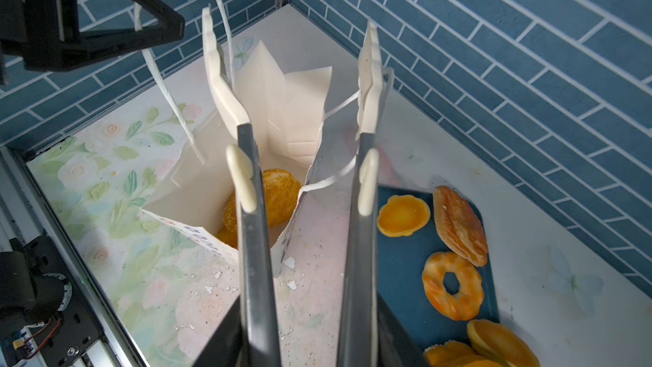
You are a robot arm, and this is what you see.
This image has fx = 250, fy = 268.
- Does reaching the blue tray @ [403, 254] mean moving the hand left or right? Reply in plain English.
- Easy: right.
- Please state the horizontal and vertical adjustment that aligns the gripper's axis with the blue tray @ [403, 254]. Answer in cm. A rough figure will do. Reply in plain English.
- Move the gripper 19 centimetres to the right and 27 centimetres down.
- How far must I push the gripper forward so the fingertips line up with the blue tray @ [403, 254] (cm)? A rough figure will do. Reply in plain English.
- About 29 centimetres, forward only.
